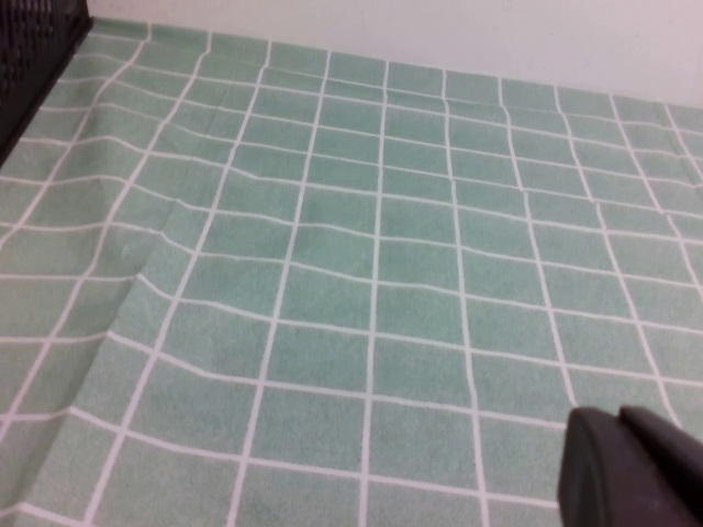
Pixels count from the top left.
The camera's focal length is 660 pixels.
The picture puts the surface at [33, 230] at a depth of 13.7 inches.
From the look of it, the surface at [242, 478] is 10.4 inches from the camera.
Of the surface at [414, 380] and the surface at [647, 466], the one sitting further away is the surface at [414, 380].
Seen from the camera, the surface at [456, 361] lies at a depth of 13.0 inches.
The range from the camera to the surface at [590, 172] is 19.2 inches.
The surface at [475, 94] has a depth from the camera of 21.6 inches.
